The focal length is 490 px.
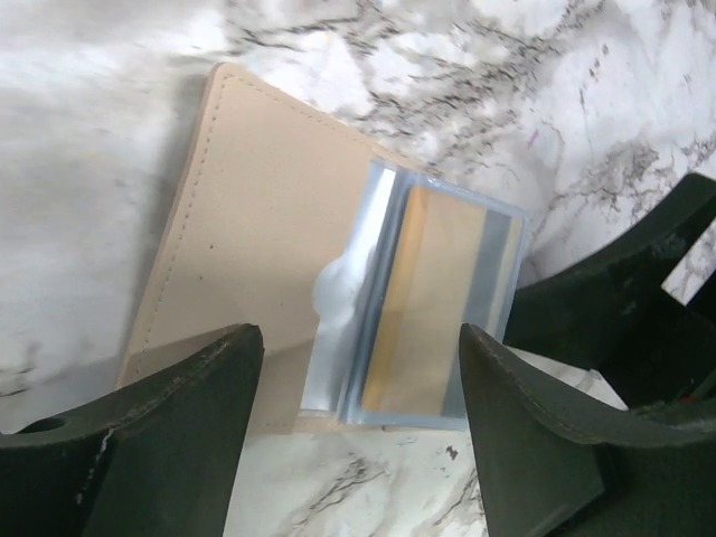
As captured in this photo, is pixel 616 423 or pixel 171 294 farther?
pixel 171 294

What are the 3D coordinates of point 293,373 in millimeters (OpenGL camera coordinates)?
(-21, -35, -163)

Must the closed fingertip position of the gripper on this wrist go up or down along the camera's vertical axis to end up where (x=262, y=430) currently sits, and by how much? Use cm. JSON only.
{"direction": "down", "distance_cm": 3.2}

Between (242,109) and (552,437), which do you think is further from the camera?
(242,109)

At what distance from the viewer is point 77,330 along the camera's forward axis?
12.6 cm

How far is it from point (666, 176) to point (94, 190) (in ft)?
1.173

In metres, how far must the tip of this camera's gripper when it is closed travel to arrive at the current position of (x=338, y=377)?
0.032

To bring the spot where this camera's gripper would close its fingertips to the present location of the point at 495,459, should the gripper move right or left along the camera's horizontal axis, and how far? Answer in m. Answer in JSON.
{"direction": "right", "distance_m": 0.030}

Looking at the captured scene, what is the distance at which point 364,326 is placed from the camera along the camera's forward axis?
0.175 meters

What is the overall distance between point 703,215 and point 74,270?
0.227 metres

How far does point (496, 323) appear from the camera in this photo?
198 millimetres

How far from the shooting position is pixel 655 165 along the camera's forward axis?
12.66 inches

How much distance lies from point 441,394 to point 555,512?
122mm

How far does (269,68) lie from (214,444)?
0.107 m

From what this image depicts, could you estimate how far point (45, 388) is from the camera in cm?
12.3

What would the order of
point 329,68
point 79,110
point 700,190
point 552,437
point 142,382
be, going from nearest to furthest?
point 552,437 < point 142,382 < point 79,110 < point 329,68 < point 700,190

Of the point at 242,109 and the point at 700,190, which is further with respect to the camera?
the point at 700,190

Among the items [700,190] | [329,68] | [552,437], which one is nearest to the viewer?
[552,437]

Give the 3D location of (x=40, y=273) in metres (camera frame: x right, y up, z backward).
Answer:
(-0.077, -0.001, -0.120)

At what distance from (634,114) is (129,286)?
0.302 metres

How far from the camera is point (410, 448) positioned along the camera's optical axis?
8.22 inches

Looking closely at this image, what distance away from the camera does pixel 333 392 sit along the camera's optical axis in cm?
17.4

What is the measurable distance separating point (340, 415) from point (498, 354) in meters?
0.082

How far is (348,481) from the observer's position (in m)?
0.190

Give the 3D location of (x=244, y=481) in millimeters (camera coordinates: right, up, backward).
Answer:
(-38, -71, -162)

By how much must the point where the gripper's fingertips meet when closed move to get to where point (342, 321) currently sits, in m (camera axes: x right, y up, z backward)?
(-0.004, 0.002, -0.022)

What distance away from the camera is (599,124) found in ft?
0.883
